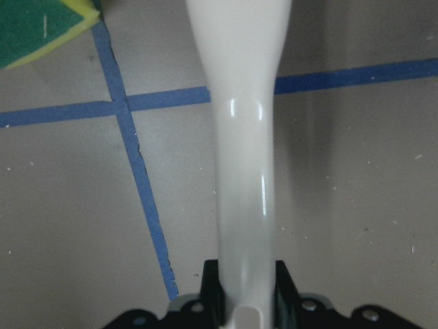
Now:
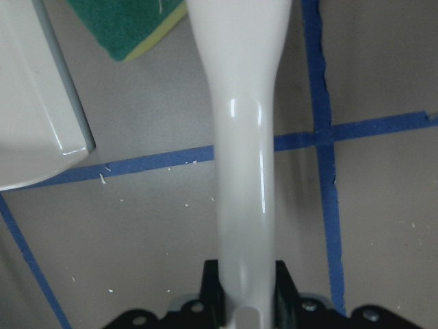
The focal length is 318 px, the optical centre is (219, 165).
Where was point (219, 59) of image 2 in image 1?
moved
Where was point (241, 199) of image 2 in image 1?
moved
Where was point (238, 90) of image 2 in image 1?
moved
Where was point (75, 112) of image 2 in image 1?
out of view
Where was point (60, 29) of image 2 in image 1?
out of view
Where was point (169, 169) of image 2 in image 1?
out of view
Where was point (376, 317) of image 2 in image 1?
on the gripper
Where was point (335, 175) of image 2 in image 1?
[139, 144]
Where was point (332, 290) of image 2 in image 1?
[158, 252]
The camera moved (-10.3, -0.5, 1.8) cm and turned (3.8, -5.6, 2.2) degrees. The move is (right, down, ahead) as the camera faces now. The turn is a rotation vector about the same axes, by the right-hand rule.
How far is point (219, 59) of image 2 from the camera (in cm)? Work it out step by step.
Same point in image 1: it moved, so can't triangulate
Depth ≈ 10.4 cm
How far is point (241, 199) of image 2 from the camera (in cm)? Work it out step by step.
Same point in image 1: it moved, so can't triangulate
Depth ≈ 11.1 cm
